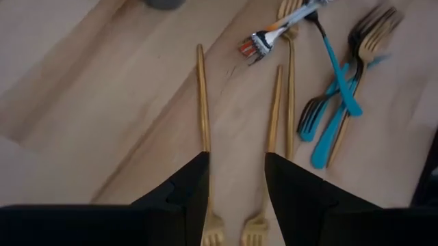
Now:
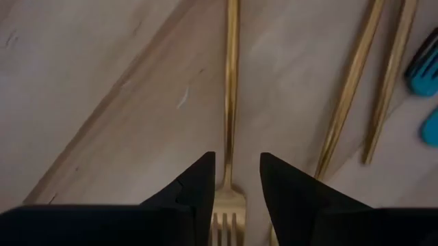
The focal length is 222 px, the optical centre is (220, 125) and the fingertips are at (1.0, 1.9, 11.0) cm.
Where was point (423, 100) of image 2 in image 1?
[308, 144]
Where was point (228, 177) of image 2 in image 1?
[211, 209]
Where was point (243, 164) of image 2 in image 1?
[219, 198]
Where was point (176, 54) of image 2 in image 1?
[169, 130]
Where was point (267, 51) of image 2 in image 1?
[223, 125]
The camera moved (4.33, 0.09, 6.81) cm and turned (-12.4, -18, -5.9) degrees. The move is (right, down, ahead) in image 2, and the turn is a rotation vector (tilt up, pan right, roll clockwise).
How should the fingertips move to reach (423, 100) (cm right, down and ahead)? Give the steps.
Match in image 1: (308, 144)
Lens distortion: small
Corrected for the turn = (308, 144) rotated by (12.4, 18, 5.9) degrees = (403, 109)
Disparity in x = 403 - 423 = -20 px
Pixels from centre = 403 - 220 = 183 px
Depth = (focal length * move right - pixels from centre * move ahead) / disparity = (222 * 4.33 - 183 * 6.81) / (-20) = (961.26 - 1246.23) / (-20) = -284.97 / (-20) = 14.2 cm
Right of the camera = (x - centre x) * depth / focal length = (423 - 220) * 14.2 / 222 = 13.0 cm
Down from the camera = (y - centre y) * depth / focal length = (100 - 125) * 14.2 / 222 = -1.6 cm
Offset = (right, down, depth) - fingertips = (13.0, -1.6, 14.2) - (1.0, 1.9, 11.0) = (12.0, -3.5, 3.2) cm
Is that point where the fingertips would close? no
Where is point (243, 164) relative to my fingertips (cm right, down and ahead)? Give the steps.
Match in image 1: (219, 198)
Lens distortion: small
Corrected for the turn = (219, 198) rotated by (12.4, 18, 5.9) degrees = (284, 152)
Disparity in x = 284 - 243 = 41 px
Pixels from centre = 284 - 220 = 64 px
Depth = (focal length * move right - pixels from centre * move ahead) / disparity = (222 * 4.33 - 64 * 6.81) / 41 = (961.26 - 435.84) / 41 = 525.42 / 41 = 12.8 cm
Right of the camera = (x - centre x) * depth / focal length = (243 - 220) * 12.8 / 222 = 1.3 cm
Down from the camera = (y - centre y) * depth / focal length = (164 - 125) * 12.8 / 222 = 2.2 cm
Offset = (right, down, depth) - fingertips = (1.3, 2.2, 12.8) - (1.0, 1.9, 11.0) = (0.3, 0.3, 1.8) cm
Is that point where the fingertips would close? no
